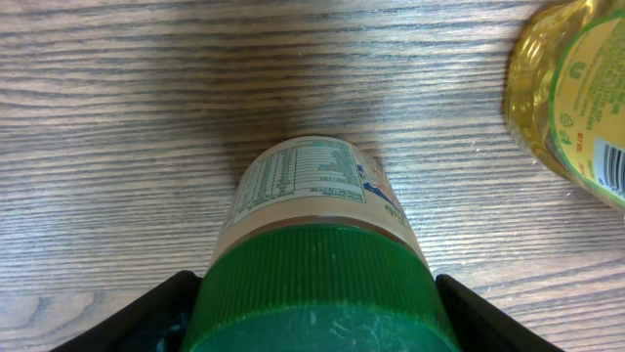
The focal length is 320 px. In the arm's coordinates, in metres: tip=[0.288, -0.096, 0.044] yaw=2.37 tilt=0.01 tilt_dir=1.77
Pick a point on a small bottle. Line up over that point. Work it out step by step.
Small bottle: pixel (564, 89)
Where the gripper would land: (310, 197)
Offset right in the image ≈ 0.076 m
Offset up in the image ≈ 0.056 m
Image right, in the arm's axes = (cos(yaw), sin(yaw)) = (cos(2.37), sin(2.37)) = (-0.717, 0.697)
Image up, in the arm's axes = (-sin(yaw), cos(yaw)) = (-0.697, -0.717)
Move = offset right × image right + offset up × image up = 0.076 × (-0.717, 0.697) + 0.056 × (-0.697, -0.717) = (-0.094, 0.013) m
Target = tip + move = (0.288, -0.096) + (-0.094, 0.013) = (0.194, -0.083) m
Distance to move = √((-0.094)² + 0.013²) = 0.095 m
Lined up to begin with (within 0.02 m)? 0.095 ≥ 0.02, so no
